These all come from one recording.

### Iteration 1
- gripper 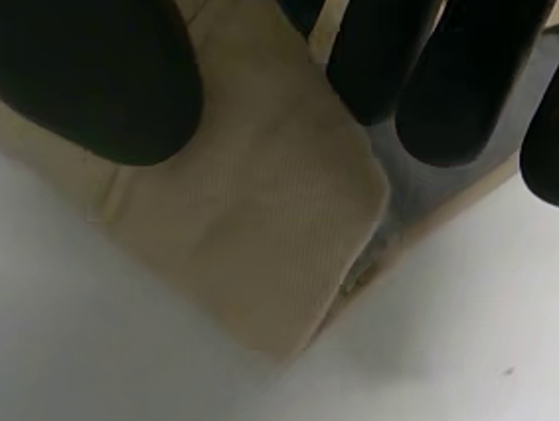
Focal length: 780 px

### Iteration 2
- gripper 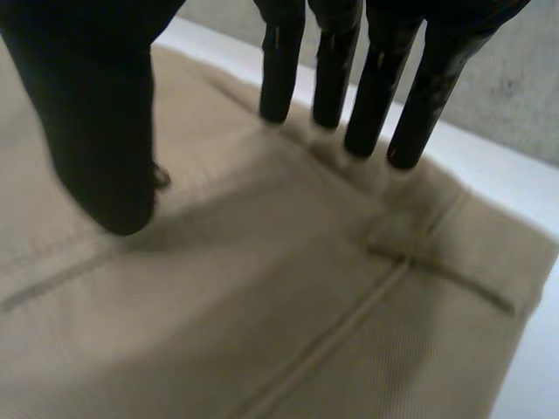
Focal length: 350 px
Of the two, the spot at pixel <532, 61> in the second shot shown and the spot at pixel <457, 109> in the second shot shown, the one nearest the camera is the spot at pixel <532, 61> in the second shot shown.
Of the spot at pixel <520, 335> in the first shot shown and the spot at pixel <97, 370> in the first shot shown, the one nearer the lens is the spot at pixel <97, 370> in the first shot shown.
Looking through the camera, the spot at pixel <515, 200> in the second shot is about 323 millimetres away.
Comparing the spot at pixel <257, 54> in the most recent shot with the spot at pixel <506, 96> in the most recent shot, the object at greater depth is the spot at pixel <257, 54> in the most recent shot.
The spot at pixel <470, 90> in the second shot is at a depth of 490 millimetres.
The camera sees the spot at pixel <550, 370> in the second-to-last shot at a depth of 175 millimetres.
